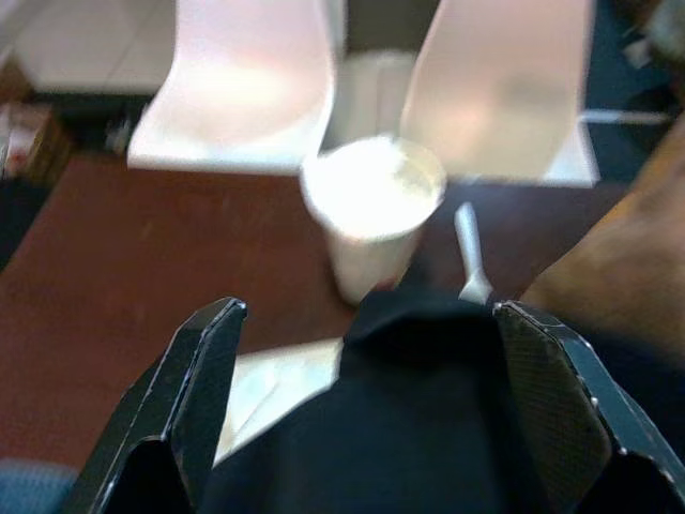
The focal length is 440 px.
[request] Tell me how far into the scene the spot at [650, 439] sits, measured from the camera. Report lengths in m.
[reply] About 0.067 m
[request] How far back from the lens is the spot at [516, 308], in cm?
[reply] About 10.5 cm
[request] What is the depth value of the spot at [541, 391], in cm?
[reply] About 8.8 cm
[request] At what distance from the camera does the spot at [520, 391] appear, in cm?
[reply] About 9.7 cm
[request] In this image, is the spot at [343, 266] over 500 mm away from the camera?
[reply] No
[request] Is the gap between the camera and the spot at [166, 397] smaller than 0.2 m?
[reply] Yes
